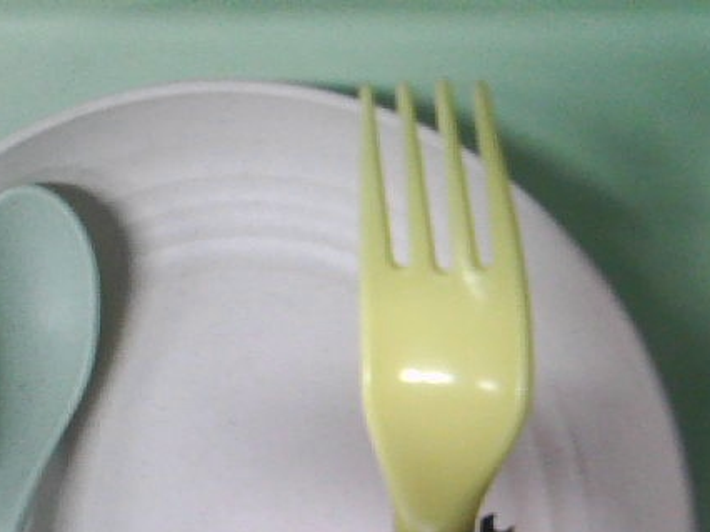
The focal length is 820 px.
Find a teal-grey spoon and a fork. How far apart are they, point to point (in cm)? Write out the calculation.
Teal-grey spoon: at (34, 262), depth ≈ 22.1 cm
Fork: at (445, 326), depth ≈ 11.5 cm
Gap across the image ≈ 10.9 cm
Depth gap = 22.1 − 11.5 = 10.6 cm
Straight-line distance = √(gap across the image² + depth gap²) = √(10.9² + 10.6²) = 15.2 cm
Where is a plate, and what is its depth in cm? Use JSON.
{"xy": [212, 474], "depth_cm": 21.6}
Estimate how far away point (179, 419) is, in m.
0.22
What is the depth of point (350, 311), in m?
0.21
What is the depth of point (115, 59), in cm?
21.9
